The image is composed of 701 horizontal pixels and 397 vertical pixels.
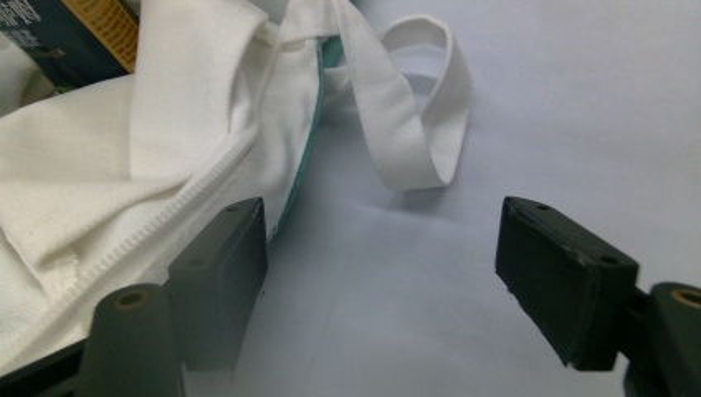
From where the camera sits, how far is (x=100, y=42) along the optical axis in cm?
16.1

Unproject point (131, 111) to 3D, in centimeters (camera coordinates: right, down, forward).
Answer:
(-9.3, -3.7, 15.2)

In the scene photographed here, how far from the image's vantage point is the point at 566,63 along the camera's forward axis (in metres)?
0.194

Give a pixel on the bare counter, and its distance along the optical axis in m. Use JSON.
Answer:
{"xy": [579, 100], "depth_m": 0.182}

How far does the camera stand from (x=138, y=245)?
94 millimetres

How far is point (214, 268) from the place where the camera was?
2.63 inches

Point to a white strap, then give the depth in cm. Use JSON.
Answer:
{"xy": [414, 106], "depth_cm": 14.6}

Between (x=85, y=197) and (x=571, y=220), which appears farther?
(x=85, y=197)

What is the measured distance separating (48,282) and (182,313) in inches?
2.06

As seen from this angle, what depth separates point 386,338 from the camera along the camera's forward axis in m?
0.143

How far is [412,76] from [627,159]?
11.3cm

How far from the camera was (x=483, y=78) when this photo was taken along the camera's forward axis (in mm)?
197

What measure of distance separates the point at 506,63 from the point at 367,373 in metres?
0.175

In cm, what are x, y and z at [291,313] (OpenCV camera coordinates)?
(-2.5, 4.9, 15.3)

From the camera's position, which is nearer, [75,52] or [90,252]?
[90,252]

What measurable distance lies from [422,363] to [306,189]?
9.4 centimetres

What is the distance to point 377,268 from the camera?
15.6 centimetres

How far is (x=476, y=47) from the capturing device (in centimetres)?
21.0

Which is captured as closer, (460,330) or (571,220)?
(571,220)
